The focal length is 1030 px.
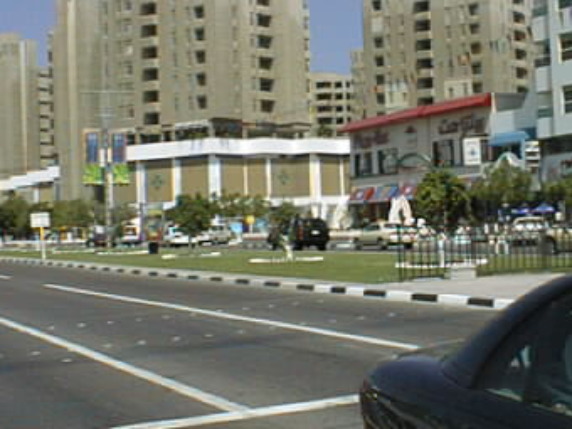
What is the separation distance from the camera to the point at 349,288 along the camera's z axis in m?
22.8

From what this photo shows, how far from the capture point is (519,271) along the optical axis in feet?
83.0

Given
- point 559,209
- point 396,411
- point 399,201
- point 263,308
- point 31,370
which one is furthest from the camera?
point 559,209

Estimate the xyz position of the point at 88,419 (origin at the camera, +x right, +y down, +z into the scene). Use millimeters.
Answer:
(-1704, 1775, 9124)

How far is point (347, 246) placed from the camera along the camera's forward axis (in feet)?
203

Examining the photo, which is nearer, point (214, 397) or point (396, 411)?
point (396, 411)

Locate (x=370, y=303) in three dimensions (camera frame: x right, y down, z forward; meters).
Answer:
(1.66, 1.73, 19.94)

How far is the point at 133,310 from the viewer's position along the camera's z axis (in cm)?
2090

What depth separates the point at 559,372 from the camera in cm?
362

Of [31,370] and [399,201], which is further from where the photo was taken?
[399,201]

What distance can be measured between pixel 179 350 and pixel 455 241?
14.5 metres

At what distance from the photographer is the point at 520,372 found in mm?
3763

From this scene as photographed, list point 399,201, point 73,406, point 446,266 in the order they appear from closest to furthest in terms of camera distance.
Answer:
point 73,406 < point 446,266 < point 399,201

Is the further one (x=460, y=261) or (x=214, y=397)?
(x=460, y=261)

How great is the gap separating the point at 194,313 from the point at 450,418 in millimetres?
15725

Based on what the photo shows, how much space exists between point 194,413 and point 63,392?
210 cm

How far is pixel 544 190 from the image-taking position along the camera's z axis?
182ft

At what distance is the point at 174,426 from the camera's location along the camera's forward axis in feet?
28.3

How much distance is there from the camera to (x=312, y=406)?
9.19 m

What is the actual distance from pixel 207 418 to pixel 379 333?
5.90 m

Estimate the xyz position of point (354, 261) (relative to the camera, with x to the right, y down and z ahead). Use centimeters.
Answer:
(245, 168, 3670)

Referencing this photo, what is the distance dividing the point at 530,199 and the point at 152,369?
49.5 m

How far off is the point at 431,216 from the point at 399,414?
56565 millimetres
